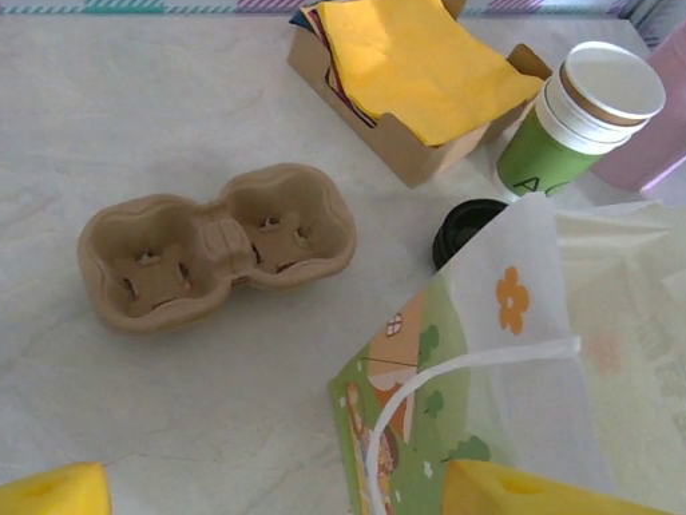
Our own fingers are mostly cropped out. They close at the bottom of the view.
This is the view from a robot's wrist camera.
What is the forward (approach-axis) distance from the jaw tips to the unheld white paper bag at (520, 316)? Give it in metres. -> 0.100 m.
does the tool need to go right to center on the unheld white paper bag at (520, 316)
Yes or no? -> Yes
